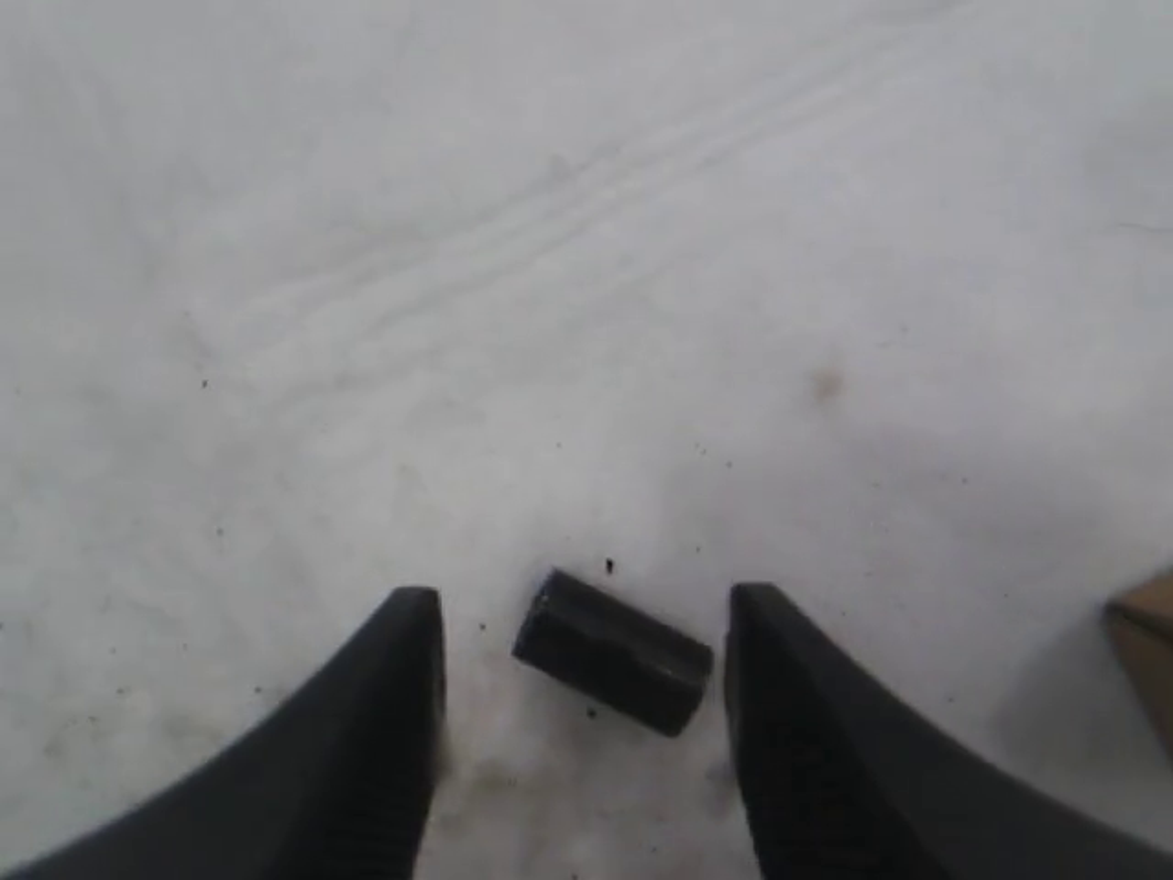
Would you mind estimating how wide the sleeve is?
1.8 centimeters

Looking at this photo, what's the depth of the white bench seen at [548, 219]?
17.6 centimeters

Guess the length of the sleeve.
3.6 centimeters

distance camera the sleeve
16.5 centimeters

